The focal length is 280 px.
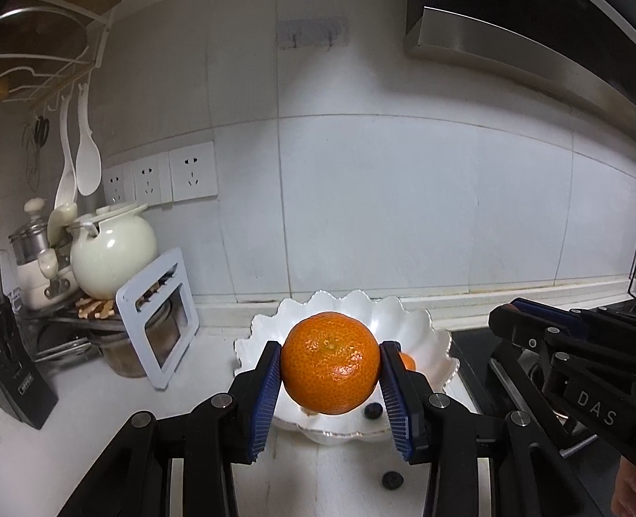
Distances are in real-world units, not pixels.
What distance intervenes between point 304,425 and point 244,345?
13.4 centimetres

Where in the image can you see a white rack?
[160,313]

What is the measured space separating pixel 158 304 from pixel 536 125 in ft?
2.361

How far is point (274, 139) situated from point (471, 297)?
1.484 ft

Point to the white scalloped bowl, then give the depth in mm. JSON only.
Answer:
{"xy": [411, 320], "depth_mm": 412}

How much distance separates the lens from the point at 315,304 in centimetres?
46.3

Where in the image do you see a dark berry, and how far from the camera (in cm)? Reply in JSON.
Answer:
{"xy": [392, 480], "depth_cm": 20.6}

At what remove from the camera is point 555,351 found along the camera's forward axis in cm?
8.2

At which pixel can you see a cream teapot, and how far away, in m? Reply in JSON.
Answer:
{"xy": [112, 258], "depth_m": 0.320}

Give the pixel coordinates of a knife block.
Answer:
[2, 340]

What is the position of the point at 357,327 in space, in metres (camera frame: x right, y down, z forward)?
(0.017, 0.029, 0.116)

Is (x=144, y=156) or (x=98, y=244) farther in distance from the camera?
(x=144, y=156)

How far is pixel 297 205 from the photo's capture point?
44.6 cm

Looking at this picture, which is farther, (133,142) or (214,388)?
(133,142)

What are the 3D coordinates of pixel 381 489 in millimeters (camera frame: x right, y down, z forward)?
(62, 231, 206)

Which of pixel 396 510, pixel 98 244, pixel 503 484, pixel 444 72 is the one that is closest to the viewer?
pixel 503 484

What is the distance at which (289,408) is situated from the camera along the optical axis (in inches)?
12.01

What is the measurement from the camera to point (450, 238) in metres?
0.457

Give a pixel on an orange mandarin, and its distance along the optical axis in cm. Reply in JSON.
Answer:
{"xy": [331, 362], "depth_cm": 10.1}

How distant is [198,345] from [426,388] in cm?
46.4

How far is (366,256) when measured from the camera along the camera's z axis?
0.473m

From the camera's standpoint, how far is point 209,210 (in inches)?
17.70

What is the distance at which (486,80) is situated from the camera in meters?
0.350
